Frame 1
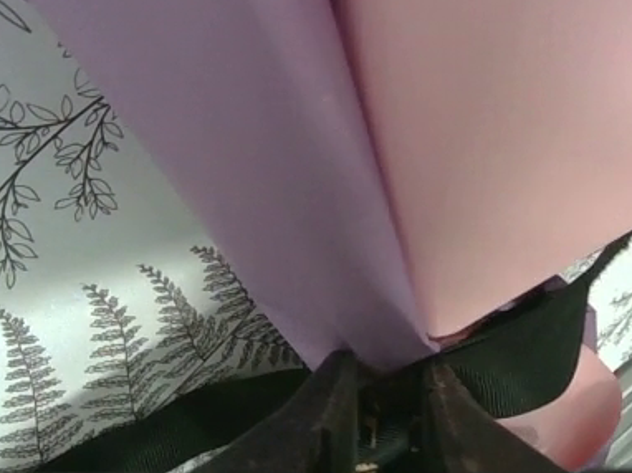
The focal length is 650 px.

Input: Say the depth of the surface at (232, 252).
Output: ~5.2 in.
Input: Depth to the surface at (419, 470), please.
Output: ~5.6 in.
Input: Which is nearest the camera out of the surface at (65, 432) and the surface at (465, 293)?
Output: The surface at (465, 293).
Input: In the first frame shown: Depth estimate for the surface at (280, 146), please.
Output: ~4.1 in.
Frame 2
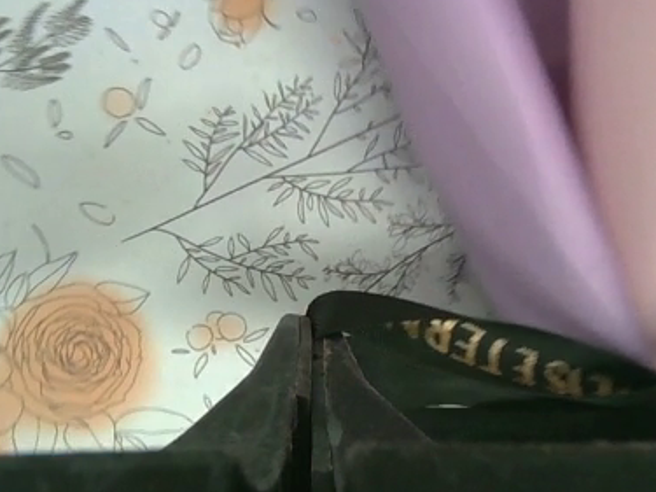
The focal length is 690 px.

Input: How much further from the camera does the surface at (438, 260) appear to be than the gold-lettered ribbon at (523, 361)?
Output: ~2.6 in.
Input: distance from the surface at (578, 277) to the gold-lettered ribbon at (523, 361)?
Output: ~1.4 in.
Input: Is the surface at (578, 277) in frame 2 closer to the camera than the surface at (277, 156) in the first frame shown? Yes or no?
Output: No.
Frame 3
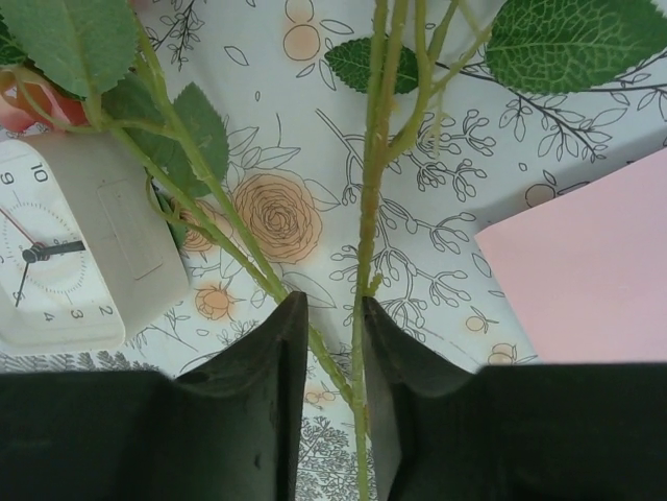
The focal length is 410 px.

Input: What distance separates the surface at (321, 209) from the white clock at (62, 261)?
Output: ~4.3 in.
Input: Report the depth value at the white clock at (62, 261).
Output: ~6.6 in.
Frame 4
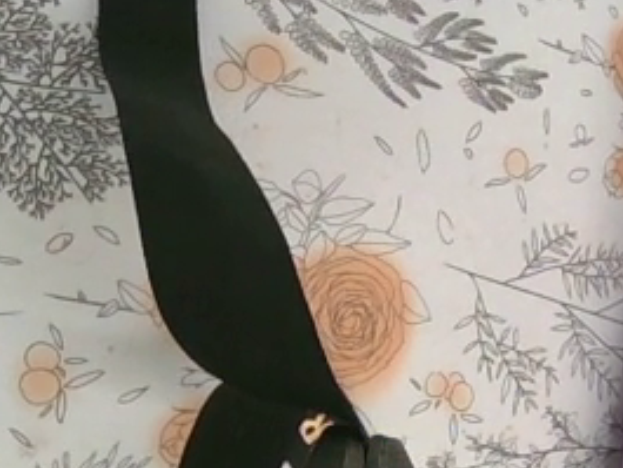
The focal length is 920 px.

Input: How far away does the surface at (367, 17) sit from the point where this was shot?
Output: ~11.0 in.
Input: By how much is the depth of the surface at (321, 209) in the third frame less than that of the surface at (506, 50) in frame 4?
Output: 5.6 in.
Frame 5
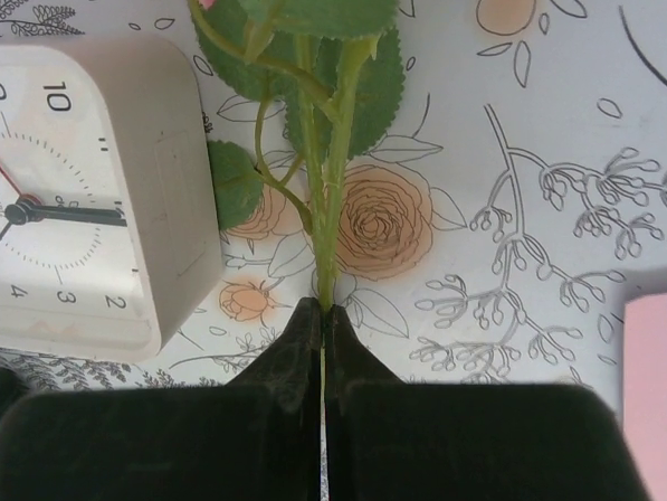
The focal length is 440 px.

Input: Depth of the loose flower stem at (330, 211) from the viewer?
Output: ~5.1 in.
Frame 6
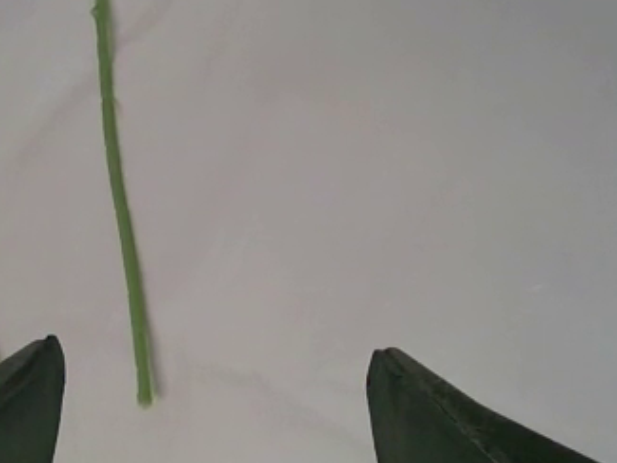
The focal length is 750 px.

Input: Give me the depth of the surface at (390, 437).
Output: ~5.1 in.
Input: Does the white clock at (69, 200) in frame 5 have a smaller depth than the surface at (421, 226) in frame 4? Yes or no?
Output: Yes.
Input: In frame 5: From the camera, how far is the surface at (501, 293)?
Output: ~5.5 in.
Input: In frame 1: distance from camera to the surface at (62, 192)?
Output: ~5.4 in.
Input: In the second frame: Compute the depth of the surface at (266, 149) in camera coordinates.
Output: ~8.6 in.
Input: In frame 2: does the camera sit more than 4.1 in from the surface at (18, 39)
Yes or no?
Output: Yes.
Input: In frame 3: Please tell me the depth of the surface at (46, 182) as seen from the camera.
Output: ~6.0 in.
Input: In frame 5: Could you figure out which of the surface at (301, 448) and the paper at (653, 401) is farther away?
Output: The paper at (653, 401).
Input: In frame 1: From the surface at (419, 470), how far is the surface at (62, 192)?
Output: ~3.8 in.
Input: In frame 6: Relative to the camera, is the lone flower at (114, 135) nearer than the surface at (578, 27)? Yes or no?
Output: No.
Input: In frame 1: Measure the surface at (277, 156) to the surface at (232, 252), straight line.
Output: ~1.3 in.
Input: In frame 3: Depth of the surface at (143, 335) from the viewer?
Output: ~8.5 in.
